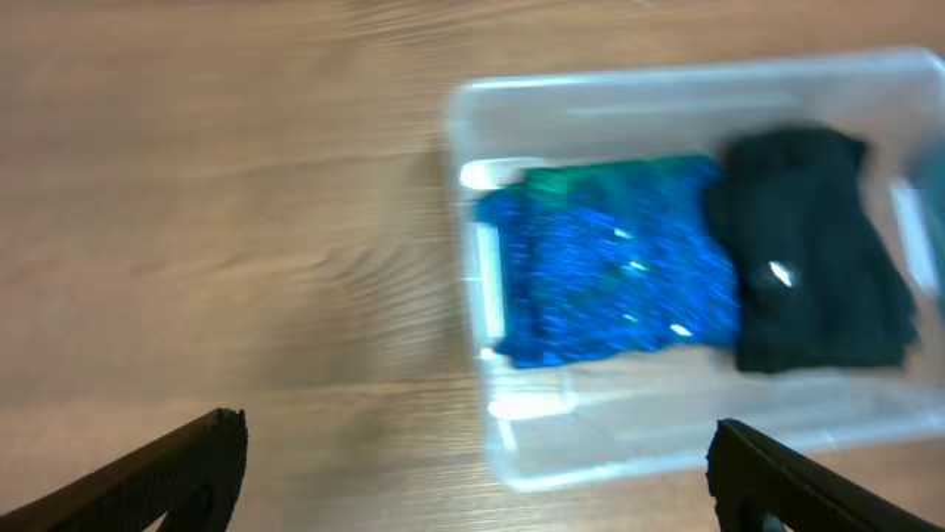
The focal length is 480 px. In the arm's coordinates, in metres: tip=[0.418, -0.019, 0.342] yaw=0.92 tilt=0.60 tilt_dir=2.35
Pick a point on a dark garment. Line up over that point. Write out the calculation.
Dark garment: at (829, 308)
Spot straight below the gripper: (435, 354)
Offset right in the image ≈ 0.316 m
Offset up in the image ≈ 0.044 m
Image right, in the arm's axes = (cos(yaw), sin(yaw)) = (cos(0.92), sin(0.92)) = (0.606, 0.796)
Image up, in the arm's axes = (-sin(yaw), cos(yaw)) = (-0.796, 0.606)
Move = offset right × image right + offset up × image up = 0.316 × (0.606, 0.796) + 0.044 × (-0.796, 0.606) = (0.156, 0.278) m
Target = tip + move = (0.418, -0.019) + (0.156, 0.278) = (0.574, 0.259) m
Length of the move = √(0.156² + 0.278²) = 0.319 m
Lined up to begin with (within 0.02 m)? 0.319 ≥ 0.02, so no
